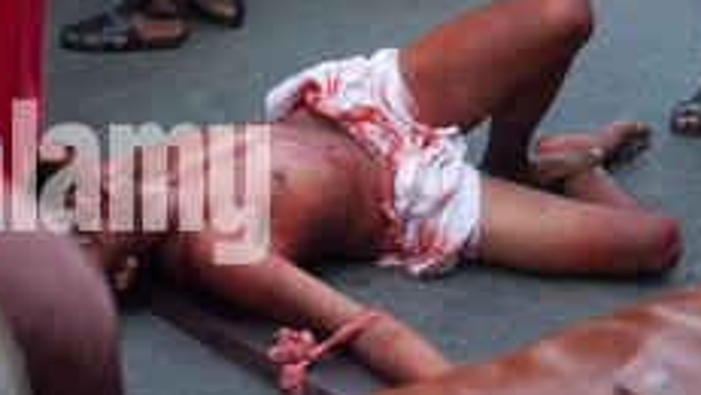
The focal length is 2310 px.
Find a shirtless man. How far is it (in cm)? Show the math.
Pixel: (408, 183)
Opposite edges: (104, 262), (650, 129)
Span in the image = √((650 − 104)² + (262 − 129)²) = 562 px
True span ≈ 101.4 cm
Depth = focal length × true span / span in the image = 2310 × 101.4 / 562 = 416.8 cm
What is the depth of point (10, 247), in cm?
205.9
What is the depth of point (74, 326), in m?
2.06
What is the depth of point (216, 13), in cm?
555.5
